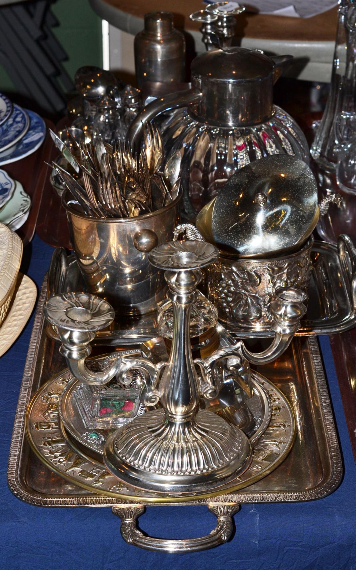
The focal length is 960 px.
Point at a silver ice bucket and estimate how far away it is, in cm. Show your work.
Position in the image: (121, 255)
Endpoints: (66, 191), (155, 308)
Size in the image = √((155 − 66)² + (308 − 191)²) = 147 px
Physical size ≈ 19.0 cm
Distance = focal length × physical size ÷ size in the image = 960 × 19.0 ÷ 147 = 124.1 cm
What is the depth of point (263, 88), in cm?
137.7
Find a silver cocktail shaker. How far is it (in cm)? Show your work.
Position in the image: (159, 50)
Endpoints: (159, 12), (160, 81)
Size in the image = √((160 − 159)² + (81 − 12)²) = 69 px
Physical size ≈ 12.7 cm
Distance = focal length × physical size ÷ size in the image = 960 × 12.7 ÷ 69 = 176.7 cm
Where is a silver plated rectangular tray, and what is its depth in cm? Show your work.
Position in the image: (276, 486)
Endpoints: (12, 449), (338, 445)
Size in the image = √((338 − 12)² + (449 − 445)²) = 326 px
Physical size ≈ 37.1 cm
Distance = focal length × physical size ÷ size in the image = 960 × 37.1 ÷ 326 = 109.3 cm
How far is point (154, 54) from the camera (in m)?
1.753
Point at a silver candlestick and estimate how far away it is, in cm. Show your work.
Position in the image: (174, 382)
Endpoints: (174, 243), (176, 492)
Size in the image = √((176 − 174)² + (492 − 243)²) = 249 px
Physical size ≈ 26.9 cm
Distance = focal length × physical size ÷ size in the image = 960 × 26.9 ÷ 249 = 103.7 cm
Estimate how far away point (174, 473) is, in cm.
103.6
